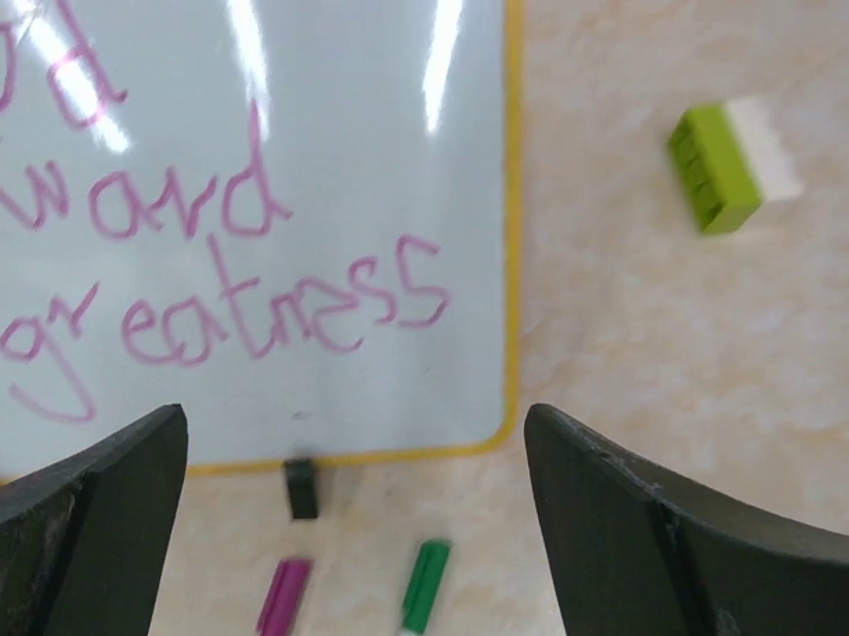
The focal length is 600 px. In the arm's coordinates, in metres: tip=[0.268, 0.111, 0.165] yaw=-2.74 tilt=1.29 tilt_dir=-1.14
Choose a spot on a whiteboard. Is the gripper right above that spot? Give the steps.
Whiteboard: pixel (147, 203)
Going straight down, the gripper lands at: (389, 506)
Gap right in the image ≈ -0.082 m
Gap up in the image ≈ 0.093 m
Image right, in the arm's axes = (cos(yaw), sin(yaw)) = (cos(-2.74), sin(-2.74)) = (-0.920, -0.391)
Image up, in the arm's axes = (-sin(yaw), cos(yaw)) = (0.391, -0.920)
Move = gap right × image right + gap up × image up = -0.082 × (-0.920, -0.391) + 0.093 × (0.391, -0.920) = (0.112, -0.053) m
Target = tip + move = (0.268, 0.111) + (0.112, -0.053) = (0.380, 0.058) m
Distance to move = √(0.112² + (-0.053)²) = 0.124 m
Lined up (within 0.02 m)? 0.124 ≥ 0.02, so no
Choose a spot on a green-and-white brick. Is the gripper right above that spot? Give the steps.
Green-and-white brick: pixel (733, 165)
Going straight down, the gripper lands at: (389, 506)
Gap right in the image ≈ 0.182 m
Gap up in the image ≈ 0.163 m
Image right, in the arm's axes = (cos(yaw), sin(yaw)) = (cos(-2.74), sin(-2.74)) = (-0.920, -0.391)
Image up, in the arm's axes = (-sin(yaw), cos(yaw)) = (0.391, -0.920)
Move = gap right × image right + gap up × image up = 0.182 × (-0.920, -0.391) + 0.163 × (0.391, -0.920) = (-0.104, -0.221) m
Target = tip + move = (0.268, 0.111) + (-0.104, -0.221) = (0.164, -0.110) m
Distance to move = √((-0.104)² + (-0.221)²) = 0.244 m
Lined up (within 0.02 m)? 0.244 ≥ 0.02, so no
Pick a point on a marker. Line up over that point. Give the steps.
Marker: pixel (436, 549)
Going straight down, the gripper lands at: (389, 506)
Gap right in the image ≈ 0.022 m
Gap up in the image ≈ -0.020 m
Image right, in the arm's axes = (cos(yaw), sin(yaw)) = (cos(-2.74), sin(-2.74)) = (-0.920, -0.391)
Image up, in the arm's axes = (-sin(yaw), cos(yaw)) = (0.391, -0.920)
Move = gap right × image right + gap up × image up = 0.022 × (-0.920, -0.391) + (-0.020) × (0.391, -0.920) = (-0.028, 0.010) m
Target = tip + move = (0.268, 0.111) + (-0.028, 0.010) = (0.240, 0.121) m
Distance to move = √((-0.028)² + 0.010²) = 0.030 m
Lined up to begin with (within 0.02 m)? 0.030 ≥ 0.02, so no
